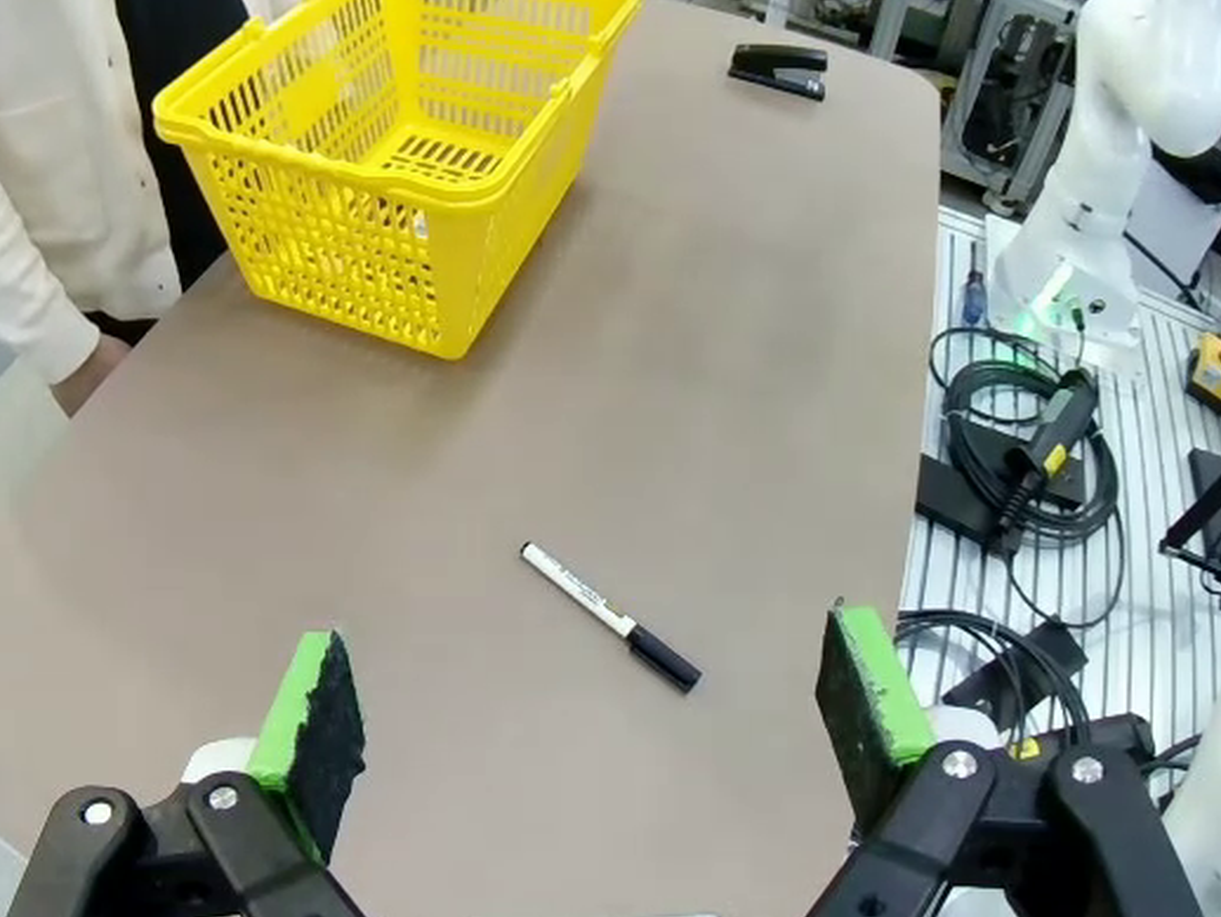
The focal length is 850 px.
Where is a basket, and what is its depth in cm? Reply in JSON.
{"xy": [385, 140], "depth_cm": 79.9}
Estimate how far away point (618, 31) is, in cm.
62.3
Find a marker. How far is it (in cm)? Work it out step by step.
Location: (647, 647)
Edge pixels: (521, 549), (694, 683)
Span in pixels = √((694 - 521)² + (683 - 549)²) = 219 px
Real span ≈ 13.7 cm
Depth = focal length · real span / span in pixels = 850 · 13.7 / 219 = 53.2 cm
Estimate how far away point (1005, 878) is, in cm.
8.8
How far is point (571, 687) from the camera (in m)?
0.481
